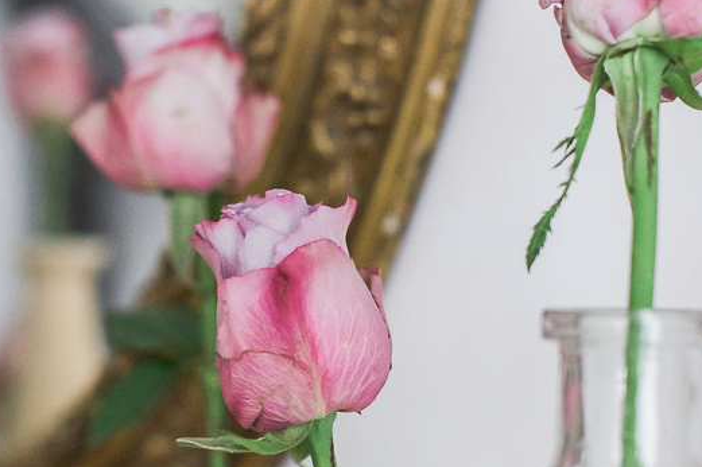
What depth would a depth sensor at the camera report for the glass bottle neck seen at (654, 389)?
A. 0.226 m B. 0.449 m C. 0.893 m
B.
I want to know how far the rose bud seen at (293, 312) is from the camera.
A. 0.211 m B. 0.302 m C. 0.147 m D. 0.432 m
D.
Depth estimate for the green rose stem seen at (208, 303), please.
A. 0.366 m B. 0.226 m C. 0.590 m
C.
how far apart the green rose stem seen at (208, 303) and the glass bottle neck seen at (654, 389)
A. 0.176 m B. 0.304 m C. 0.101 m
A.
